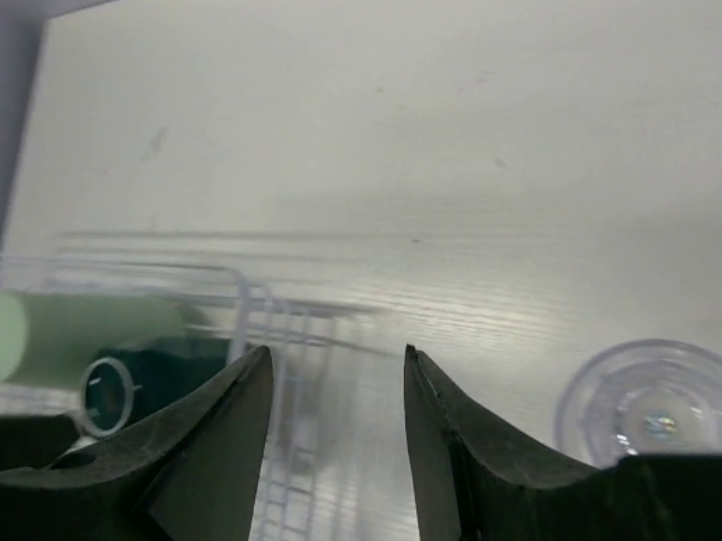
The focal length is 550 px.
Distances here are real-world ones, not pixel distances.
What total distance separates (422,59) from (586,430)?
28.6cm

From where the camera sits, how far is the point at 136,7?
0.608 m

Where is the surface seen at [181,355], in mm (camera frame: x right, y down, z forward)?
(-116, 55, 351)

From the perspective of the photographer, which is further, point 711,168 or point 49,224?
point 49,224

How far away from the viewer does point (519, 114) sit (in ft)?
1.236

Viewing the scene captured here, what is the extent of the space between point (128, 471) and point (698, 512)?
0.062m

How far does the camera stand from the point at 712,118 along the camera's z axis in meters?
0.320

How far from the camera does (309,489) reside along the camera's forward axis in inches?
15.76

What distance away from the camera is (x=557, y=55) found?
0.371 m

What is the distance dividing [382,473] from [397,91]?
0.926ft

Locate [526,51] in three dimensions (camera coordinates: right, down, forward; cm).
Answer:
(11.3, -15.0, 38.2)

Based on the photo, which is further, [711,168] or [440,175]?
[440,175]

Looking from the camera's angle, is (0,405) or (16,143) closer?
(0,405)

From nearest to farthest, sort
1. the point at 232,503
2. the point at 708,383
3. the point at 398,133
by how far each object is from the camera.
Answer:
the point at 232,503, the point at 708,383, the point at 398,133

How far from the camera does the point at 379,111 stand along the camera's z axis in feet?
1.416

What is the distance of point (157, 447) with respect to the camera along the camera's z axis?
0.264ft

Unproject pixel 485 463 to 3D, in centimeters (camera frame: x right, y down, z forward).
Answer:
(1.7, 2.6, 7.3)

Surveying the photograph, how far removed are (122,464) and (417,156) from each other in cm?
36.1

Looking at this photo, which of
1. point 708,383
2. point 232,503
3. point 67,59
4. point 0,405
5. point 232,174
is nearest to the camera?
point 232,503

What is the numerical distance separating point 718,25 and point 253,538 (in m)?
0.466

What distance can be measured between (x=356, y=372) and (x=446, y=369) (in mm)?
69

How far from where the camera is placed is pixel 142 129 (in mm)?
566

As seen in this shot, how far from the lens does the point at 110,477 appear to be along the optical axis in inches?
2.54
